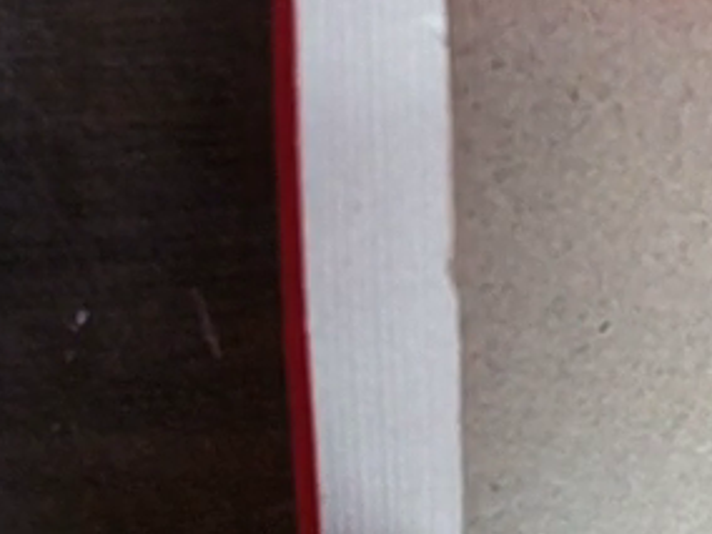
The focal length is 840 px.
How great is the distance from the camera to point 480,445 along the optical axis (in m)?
0.096

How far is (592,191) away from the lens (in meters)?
0.096

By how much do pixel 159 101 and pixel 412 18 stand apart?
3.3cm

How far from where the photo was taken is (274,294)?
0.100 metres

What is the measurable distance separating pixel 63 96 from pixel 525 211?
0.055 meters

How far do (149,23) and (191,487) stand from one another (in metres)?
0.056

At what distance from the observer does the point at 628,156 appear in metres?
0.096

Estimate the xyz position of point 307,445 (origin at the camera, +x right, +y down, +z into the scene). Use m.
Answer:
(-0.005, 0.019, 0.087)

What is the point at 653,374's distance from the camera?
0.327 ft

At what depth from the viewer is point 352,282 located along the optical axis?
3.18 inches

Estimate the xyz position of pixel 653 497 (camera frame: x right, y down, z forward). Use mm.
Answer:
(38, 30, 101)

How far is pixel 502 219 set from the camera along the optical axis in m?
0.094

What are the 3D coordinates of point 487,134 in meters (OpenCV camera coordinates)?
(0.015, -0.015, 0.093)

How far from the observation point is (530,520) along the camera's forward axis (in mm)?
98

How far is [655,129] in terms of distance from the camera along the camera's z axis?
0.097 meters

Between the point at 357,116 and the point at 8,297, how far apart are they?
47 mm

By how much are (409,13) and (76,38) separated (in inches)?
1.58
